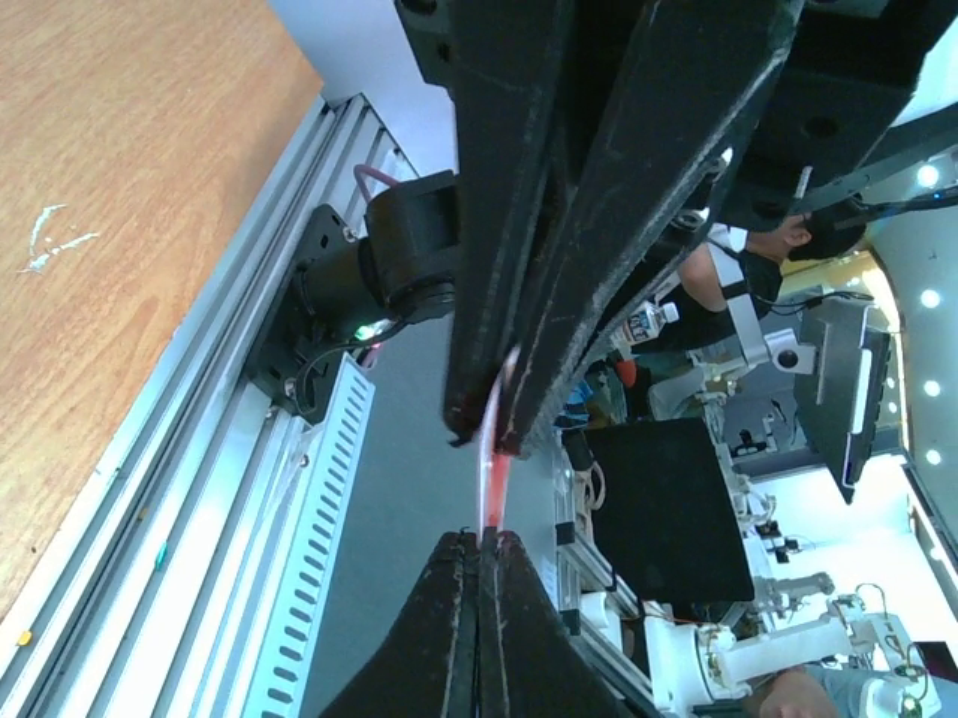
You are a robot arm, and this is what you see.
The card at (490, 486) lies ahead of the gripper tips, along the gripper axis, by 17mm.
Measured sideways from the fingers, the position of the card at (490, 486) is 2mm right.
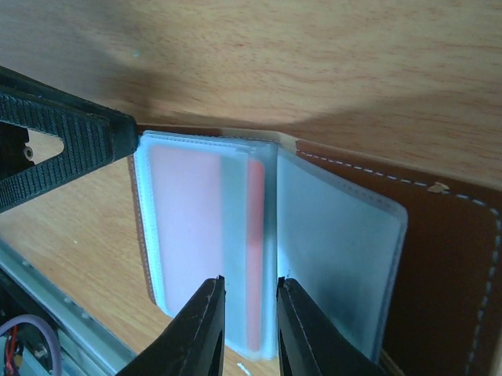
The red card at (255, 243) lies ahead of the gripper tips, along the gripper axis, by 22mm.
